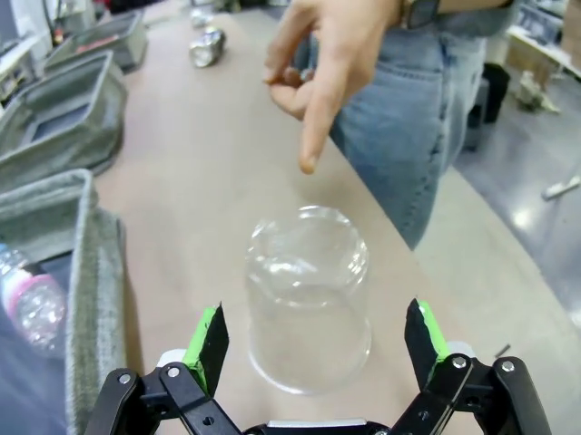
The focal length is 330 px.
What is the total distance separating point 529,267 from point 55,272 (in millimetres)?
1488

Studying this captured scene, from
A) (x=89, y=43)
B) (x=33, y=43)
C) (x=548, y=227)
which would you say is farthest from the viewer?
(x=33, y=43)

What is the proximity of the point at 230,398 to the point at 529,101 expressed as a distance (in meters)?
3.090

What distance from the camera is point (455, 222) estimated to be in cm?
129.5

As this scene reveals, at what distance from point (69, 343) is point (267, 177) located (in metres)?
0.250

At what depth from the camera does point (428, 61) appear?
14.28 inches

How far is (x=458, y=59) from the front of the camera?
359mm

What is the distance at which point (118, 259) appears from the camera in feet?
0.861

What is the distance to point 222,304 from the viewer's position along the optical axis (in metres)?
0.252

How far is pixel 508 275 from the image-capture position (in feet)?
3.631

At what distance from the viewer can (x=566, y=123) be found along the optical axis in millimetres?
2015

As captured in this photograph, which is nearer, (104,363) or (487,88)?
(104,363)

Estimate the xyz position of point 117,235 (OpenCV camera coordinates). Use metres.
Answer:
(-0.163, 0.009, 0.290)

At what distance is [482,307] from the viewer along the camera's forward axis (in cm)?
102.9

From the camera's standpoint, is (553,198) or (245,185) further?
(553,198)

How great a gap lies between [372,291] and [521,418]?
0.619 feet

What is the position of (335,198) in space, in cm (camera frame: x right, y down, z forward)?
(4.5, -2.6, 32.2)

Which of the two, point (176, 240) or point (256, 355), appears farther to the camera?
point (176, 240)

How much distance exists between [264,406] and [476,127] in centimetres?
207.4

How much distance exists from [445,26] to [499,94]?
2049 mm

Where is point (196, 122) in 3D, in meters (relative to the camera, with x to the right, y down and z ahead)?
(-0.127, -0.142, 0.434)

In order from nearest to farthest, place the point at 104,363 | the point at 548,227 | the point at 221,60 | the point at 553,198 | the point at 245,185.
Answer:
1. the point at 104,363
2. the point at 245,185
3. the point at 221,60
4. the point at 548,227
5. the point at 553,198

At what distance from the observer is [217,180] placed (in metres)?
0.349
